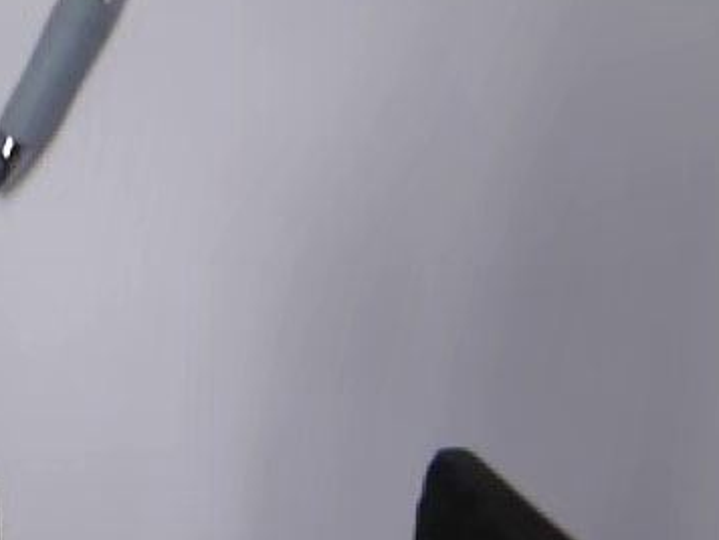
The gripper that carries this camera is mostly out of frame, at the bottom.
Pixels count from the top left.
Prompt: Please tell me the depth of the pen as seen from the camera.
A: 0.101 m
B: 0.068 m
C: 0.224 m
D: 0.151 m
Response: C: 0.224 m

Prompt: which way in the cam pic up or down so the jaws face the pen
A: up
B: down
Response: A: up

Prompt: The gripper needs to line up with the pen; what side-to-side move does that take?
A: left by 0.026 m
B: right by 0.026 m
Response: A: left by 0.026 m

